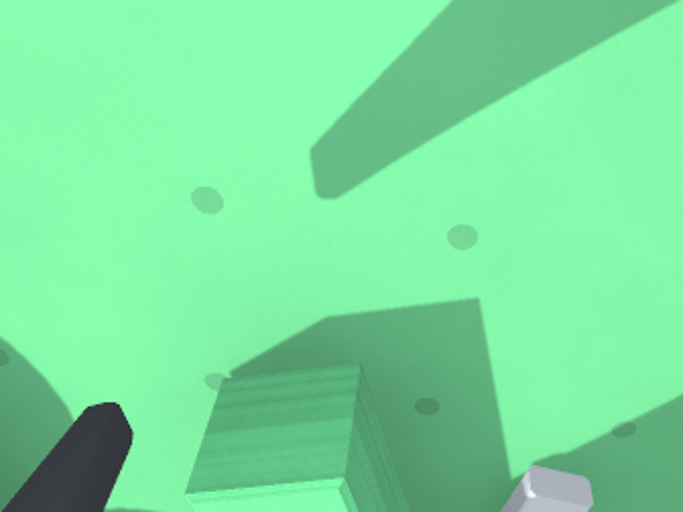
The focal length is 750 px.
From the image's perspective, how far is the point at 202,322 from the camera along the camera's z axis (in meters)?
0.169

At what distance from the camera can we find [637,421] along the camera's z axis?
0.564 ft

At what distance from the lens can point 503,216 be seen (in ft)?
0.472

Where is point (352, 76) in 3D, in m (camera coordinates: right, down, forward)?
(0.002, -0.030, 0.132)

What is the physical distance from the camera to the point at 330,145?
0.461 ft

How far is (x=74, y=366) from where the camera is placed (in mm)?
182

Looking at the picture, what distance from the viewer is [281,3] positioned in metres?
0.127

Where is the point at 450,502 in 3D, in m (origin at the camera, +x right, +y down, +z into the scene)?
(0.029, 0.068, 0.198)

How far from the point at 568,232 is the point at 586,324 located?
2.5cm

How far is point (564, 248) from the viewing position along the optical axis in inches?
5.76

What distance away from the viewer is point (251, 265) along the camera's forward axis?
0.158 m

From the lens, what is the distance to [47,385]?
0.186m

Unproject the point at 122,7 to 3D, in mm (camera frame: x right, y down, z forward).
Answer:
(-34, -39, 131)
